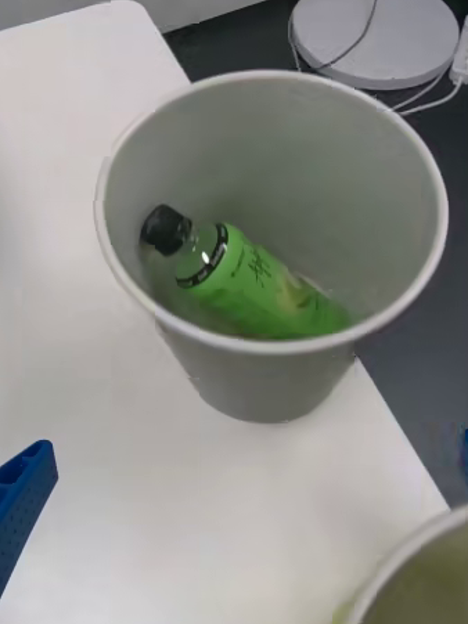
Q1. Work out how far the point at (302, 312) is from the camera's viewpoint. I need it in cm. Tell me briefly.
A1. In this image, the depth of the point at (302, 312) is roughly 43.8 centimeters.

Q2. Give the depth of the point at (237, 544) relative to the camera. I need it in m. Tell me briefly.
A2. The point at (237, 544) lies at roughly 0.444 meters from the camera.

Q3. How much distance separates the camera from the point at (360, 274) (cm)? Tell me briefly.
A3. Along the camera's viewing axis, the point at (360, 274) is 45.8 centimeters out.

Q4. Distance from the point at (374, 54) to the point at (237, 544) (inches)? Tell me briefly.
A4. Going straight from the point at (237, 544) to the point at (374, 54) covers 66.9 inches.

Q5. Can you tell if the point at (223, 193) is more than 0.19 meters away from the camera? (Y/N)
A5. Y

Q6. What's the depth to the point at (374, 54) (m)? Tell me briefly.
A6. Looking through the camera, the point at (374, 54) is about 1.720 meters away.

